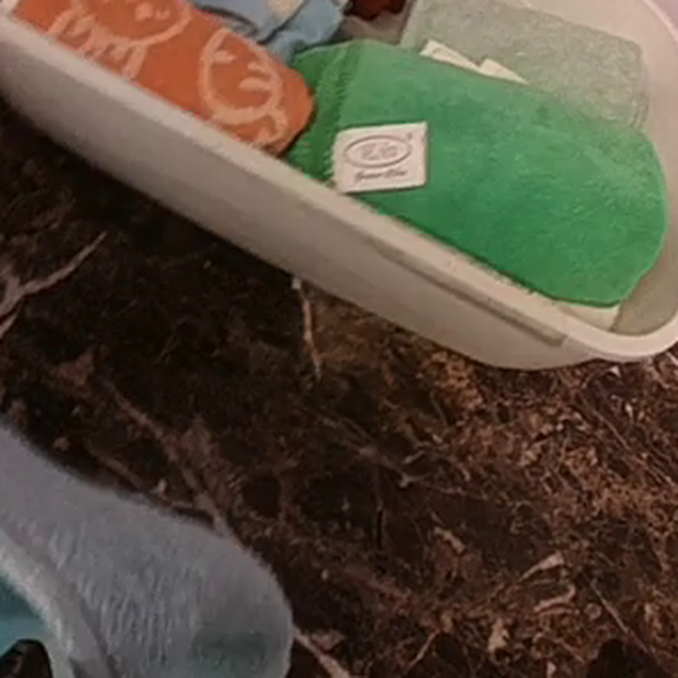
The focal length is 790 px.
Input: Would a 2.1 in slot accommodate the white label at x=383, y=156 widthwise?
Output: yep
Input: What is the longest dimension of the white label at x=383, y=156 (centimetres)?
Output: 3.6 cm
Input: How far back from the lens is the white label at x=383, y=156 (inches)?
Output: 11.7 in
